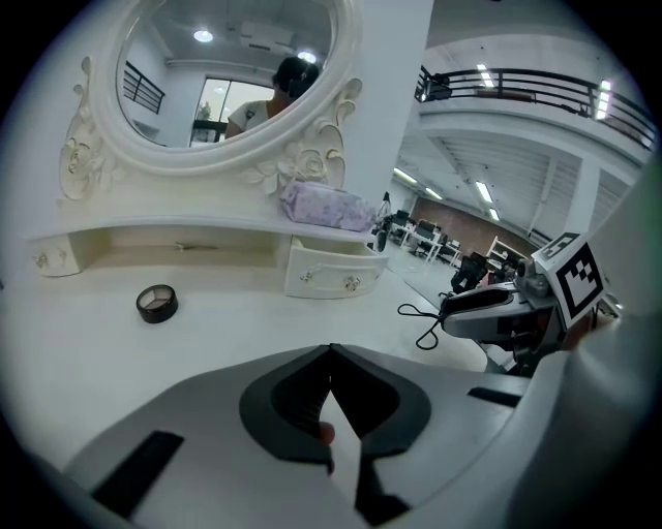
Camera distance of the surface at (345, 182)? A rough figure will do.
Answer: 38 cm.
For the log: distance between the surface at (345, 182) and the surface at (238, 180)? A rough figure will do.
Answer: 26 cm.
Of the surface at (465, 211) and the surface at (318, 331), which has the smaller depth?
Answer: The surface at (318, 331).
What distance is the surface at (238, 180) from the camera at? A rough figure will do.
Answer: 25 cm.
